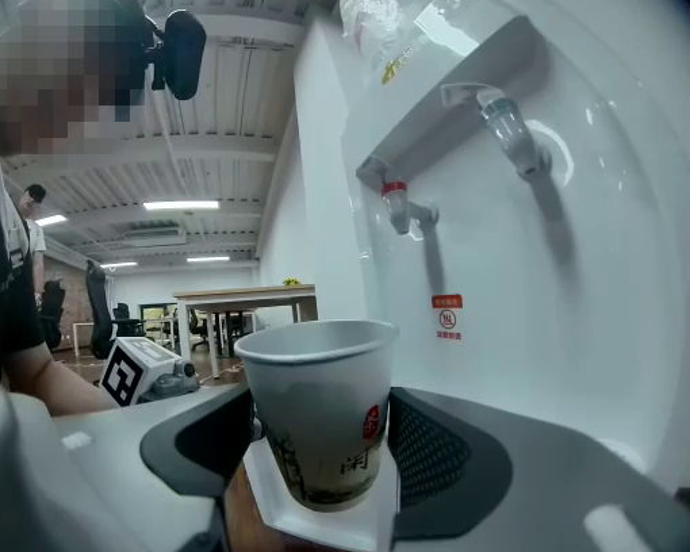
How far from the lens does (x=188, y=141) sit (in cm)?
193.0

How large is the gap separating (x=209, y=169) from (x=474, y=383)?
3.87 meters

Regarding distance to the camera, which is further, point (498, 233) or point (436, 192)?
point (436, 192)

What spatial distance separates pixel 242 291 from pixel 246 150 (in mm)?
2147

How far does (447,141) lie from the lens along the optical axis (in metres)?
0.18

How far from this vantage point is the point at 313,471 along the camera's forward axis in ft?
0.25

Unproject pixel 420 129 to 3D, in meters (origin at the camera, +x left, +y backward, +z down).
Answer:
(-0.084, -0.195, -0.160)

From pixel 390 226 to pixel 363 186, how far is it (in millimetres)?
70

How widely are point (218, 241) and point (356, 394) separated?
5.78 m

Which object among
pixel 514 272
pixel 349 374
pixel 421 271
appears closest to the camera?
pixel 349 374

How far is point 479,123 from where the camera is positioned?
149mm

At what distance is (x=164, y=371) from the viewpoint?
159 mm

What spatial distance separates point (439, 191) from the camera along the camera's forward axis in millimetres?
205

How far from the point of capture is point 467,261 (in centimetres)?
18.3

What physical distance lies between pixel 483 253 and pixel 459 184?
0.07 meters

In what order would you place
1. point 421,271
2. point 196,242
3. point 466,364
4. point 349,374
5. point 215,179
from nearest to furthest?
point 349,374
point 466,364
point 421,271
point 215,179
point 196,242

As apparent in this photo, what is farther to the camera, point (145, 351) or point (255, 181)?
point (255, 181)

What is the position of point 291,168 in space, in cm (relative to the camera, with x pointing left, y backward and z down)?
(57.6, -210.6, -121.0)

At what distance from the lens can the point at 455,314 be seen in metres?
0.20

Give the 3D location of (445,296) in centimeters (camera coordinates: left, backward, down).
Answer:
(-10.6, -20.6, 2.1)

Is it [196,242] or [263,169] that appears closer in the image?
[263,169]

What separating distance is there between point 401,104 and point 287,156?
2578 millimetres

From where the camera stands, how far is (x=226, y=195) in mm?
3492
